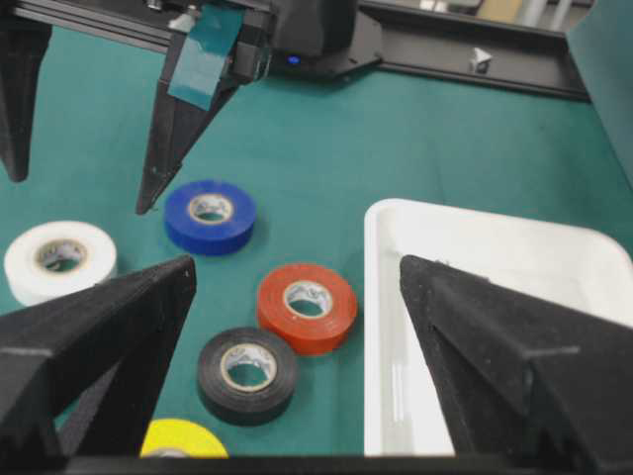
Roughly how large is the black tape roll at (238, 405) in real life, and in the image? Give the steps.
True size ≈ 6.2 cm
Edges: (198, 376), (297, 376)
Size in the image = 297 - 198 = 99 px
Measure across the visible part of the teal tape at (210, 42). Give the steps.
True size ≈ 2.0 cm
Edges: (184, 44), (224, 60)
Size in the image = √((224 - 184)² + (60 - 44)²) = 43 px
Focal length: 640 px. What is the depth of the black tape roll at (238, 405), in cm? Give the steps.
Distance = focal length × true size / size in the image = 640 × 6.2 / 99 = 40.1 cm
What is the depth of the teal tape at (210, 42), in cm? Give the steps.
Distance = focal length × true size / size in the image = 640 × 2.0 / 43 = 29.8 cm
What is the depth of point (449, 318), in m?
0.120
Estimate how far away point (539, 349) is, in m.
0.089
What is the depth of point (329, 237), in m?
0.535
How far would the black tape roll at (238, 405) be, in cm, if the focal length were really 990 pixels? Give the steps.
Distance = focal length × true size / size in the image = 990 × 6.2 / 99 = 62.0 cm
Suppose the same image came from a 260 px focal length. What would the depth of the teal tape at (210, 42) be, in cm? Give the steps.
Distance = focal length × true size / size in the image = 260 × 2.0 / 43 = 12.1 cm
